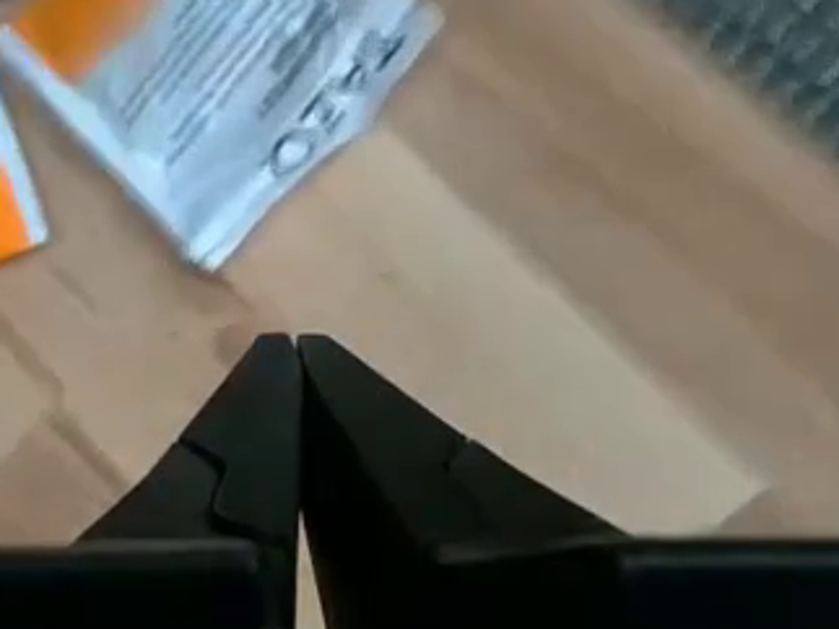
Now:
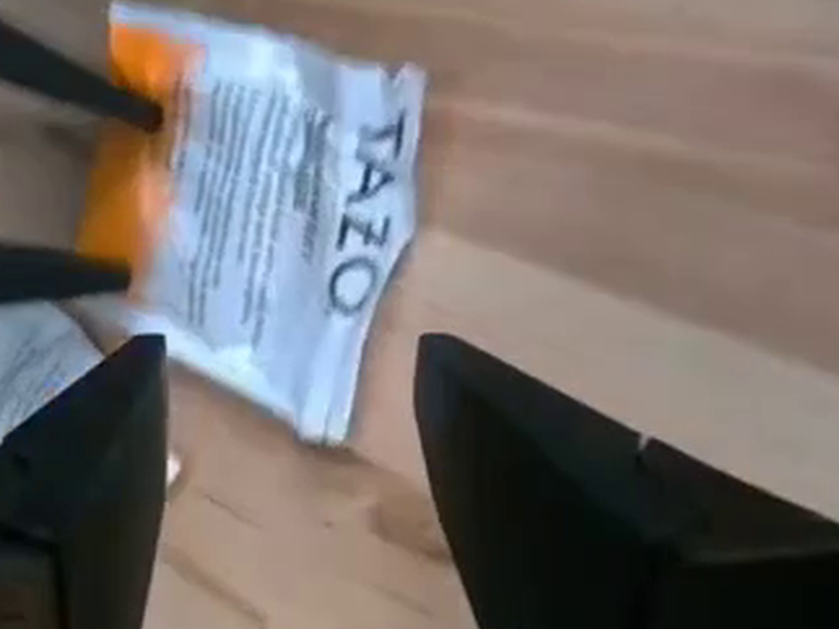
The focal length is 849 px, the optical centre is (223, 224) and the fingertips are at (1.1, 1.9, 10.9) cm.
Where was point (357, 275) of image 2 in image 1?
[297, 146]
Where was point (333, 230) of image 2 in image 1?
[302, 102]
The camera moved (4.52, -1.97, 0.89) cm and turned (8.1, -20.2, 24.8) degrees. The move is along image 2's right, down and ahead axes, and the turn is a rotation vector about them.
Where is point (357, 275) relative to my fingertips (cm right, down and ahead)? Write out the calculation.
In image 1: (297, 146)
Lens distortion: small
Without the rotation = (297, 146) rotated by (-8.1, 20.2, -24.8) degrees = (593, 168)
Shift in x = 593 - 357 = 236 px
Pixels from centre = 593 - 223 = 370 px
Depth = (focal length × move right - pixels from centre × move ahead) / shift = (849 × 4.52 - 370 × 0.89) / 236 = (3837.48 - 329.3) / 236 = 3508.18 / 236 = 14.9 cm
Right of the camera = (x - centre x) × depth / focal length = (357 - 223) × 14.9 / 849 = 2.4 cm
Down from the camera = (y - centre y) × depth / focal length = (275 - 224) × 14.9 / 849 = 0.9 cm
Offset = (right, down, depth) - fingertips = (2.4, 0.9, 14.9) - (1.1, 1.9, 10.9) = (1.3, -1.0, 4.0) cm
Is that point where the fingertips would close? no
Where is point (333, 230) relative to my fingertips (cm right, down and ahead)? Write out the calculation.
In image 1: (302, 102)
Lens distortion: small
Without the rotation = (302, 102) rotated by (-8.1, 20.2, -24.8) degrees = (576, 124)
Shift in x = 576 - 333 = 243 px
Pixels from centre = 576 - 223 = 353 px
Depth = (focal length × move right - pixels from centre × move ahead) / shift = (849 × 4.52 - 353 × 0.89) / 243 = (3837.48 - 314.17) / 243 = 3523.31 / 243 = 14.5 cm
Right of the camera = (x - centre x) × depth / focal length = (333 - 223) × 14.5 / 849 = 1.9 cm
Down from the camera = (y - centre y) × depth / focal length = (230 - 224) × 14.5 / 849 = 0.1 cm
Offset = (right, down, depth) - fingertips = (1.9, 0.1, 14.5) - (1.1, 1.9, 10.9) = (0.8, -1.8, 3.6) cm
Is that point where the fingertips would close? no
